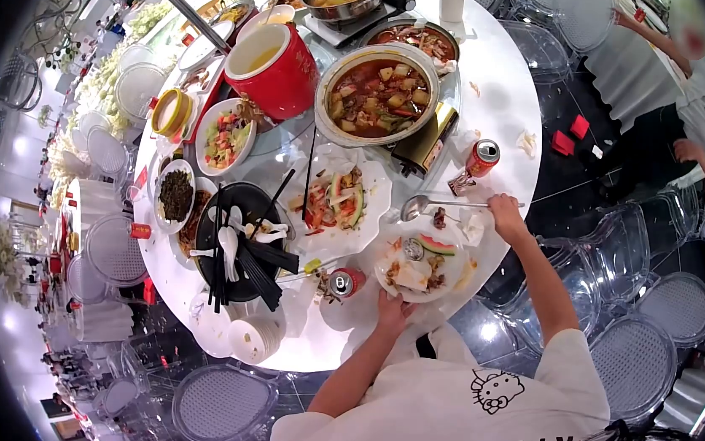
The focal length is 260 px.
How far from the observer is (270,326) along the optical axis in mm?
619

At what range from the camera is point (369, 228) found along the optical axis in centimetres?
57.7

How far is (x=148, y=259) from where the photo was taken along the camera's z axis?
877mm

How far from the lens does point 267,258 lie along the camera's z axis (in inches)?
20.05

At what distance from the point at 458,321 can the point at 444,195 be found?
958 mm

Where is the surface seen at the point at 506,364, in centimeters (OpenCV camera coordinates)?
(90.6, 87.4, 117.4)

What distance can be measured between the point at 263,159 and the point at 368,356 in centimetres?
62.6

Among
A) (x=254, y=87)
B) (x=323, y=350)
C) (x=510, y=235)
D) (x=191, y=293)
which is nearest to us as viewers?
(x=510, y=235)

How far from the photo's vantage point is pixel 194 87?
0.718m

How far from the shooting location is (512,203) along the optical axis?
1.563ft

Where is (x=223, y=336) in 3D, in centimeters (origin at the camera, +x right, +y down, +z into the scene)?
(-38.7, 34.1, 64.2)

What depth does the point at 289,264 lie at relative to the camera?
1.563 ft

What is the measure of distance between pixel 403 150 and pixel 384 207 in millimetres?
132

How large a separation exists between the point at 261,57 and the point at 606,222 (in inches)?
56.34

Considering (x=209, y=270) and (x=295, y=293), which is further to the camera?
(x=295, y=293)

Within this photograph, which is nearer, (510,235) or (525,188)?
(510,235)

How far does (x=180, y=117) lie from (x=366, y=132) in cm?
62.9

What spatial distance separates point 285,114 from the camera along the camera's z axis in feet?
2.235

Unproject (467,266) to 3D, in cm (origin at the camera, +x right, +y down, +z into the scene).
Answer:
(27.0, 11.0, 56.6)

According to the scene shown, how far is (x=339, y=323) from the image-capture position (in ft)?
2.131

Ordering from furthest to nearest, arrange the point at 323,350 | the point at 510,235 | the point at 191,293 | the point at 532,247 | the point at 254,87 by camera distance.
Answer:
1. the point at 191,293
2. the point at 323,350
3. the point at 254,87
4. the point at 510,235
5. the point at 532,247

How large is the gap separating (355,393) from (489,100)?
30.74 inches
